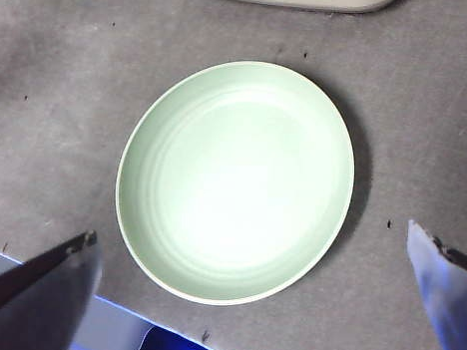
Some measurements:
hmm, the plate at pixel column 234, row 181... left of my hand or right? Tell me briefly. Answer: Left, no doubt.
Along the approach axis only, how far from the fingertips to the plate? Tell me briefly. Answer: 225 millimetres or so.
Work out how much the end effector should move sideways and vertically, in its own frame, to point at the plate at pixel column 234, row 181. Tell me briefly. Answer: Go 20 millimetres left and 83 millimetres down.
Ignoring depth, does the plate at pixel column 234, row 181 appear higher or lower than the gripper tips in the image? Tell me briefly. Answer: In the image, the plate at pixel column 234, row 181 appears higher than the gripper tips.
